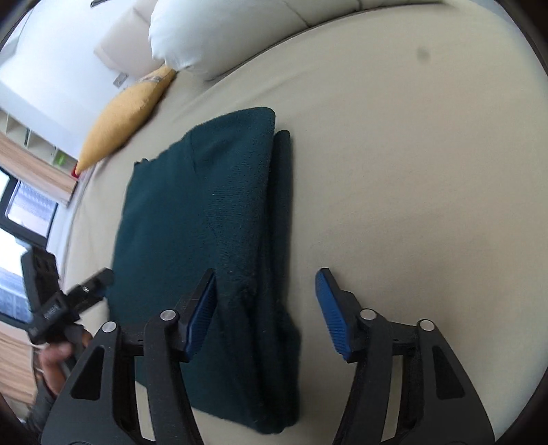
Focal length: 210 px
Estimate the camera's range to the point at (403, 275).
About 11.6 centimetres

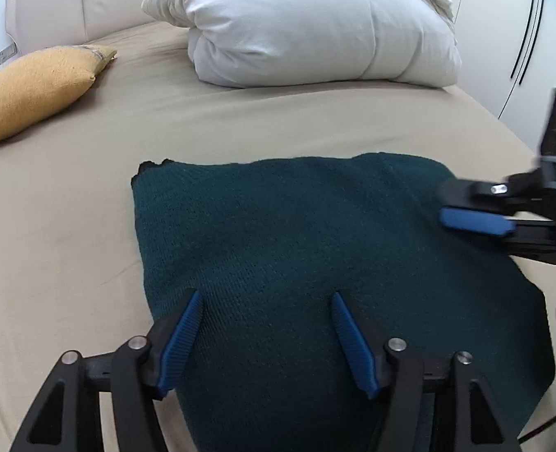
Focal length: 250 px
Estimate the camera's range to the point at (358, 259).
About 12.0 centimetres

